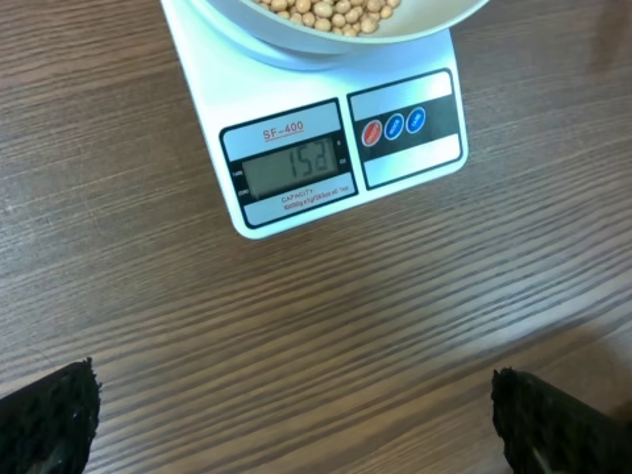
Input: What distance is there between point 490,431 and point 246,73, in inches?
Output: 11.7 in
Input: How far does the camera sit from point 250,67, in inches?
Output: 8.5 in
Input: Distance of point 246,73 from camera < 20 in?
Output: yes
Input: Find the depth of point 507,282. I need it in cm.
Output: 30.5 cm
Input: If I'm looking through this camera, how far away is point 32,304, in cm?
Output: 21.9 cm
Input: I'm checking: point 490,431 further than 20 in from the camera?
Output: no
